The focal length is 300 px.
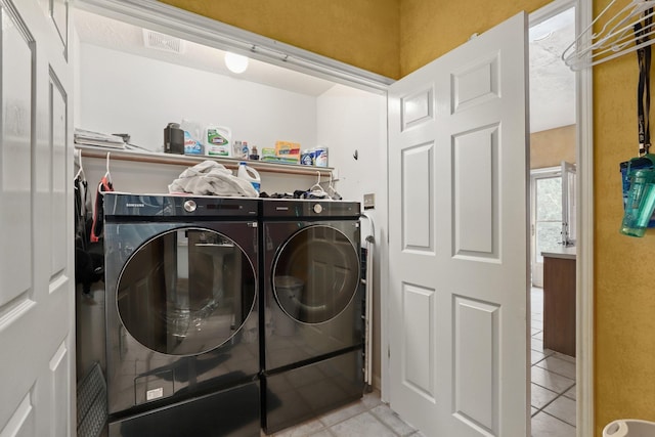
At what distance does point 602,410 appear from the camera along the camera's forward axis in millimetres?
1081

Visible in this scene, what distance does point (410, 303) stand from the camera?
1.71 metres

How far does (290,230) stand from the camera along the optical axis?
1.72m

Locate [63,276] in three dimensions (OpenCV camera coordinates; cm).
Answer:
(-86, 19, 97)

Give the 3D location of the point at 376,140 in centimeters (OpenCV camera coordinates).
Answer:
(35, -56, 215)

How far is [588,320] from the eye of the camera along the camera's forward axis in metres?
1.09

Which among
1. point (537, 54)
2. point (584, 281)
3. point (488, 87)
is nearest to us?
point (584, 281)

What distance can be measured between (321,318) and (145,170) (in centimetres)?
161

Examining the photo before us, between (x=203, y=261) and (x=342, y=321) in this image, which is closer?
(x=203, y=261)

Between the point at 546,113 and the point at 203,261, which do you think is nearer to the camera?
the point at 203,261

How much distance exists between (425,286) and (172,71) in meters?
2.37

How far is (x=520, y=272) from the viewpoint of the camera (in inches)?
47.5

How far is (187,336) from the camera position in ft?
4.78

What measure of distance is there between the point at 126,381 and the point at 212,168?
3.72ft

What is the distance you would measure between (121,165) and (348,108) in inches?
67.9

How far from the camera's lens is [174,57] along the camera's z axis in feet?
7.21

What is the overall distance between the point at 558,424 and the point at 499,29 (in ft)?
7.38

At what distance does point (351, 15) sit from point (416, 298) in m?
1.68

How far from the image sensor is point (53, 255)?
0.86 meters

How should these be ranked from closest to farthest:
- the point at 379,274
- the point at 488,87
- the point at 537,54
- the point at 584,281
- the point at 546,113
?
the point at 584,281
the point at 488,87
the point at 379,274
the point at 537,54
the point at 546,113

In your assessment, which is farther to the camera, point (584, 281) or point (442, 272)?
point (442, 272)

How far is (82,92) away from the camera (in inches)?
77.3

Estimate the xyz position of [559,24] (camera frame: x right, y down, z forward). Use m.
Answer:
(1.12, -0.94, 1.43)
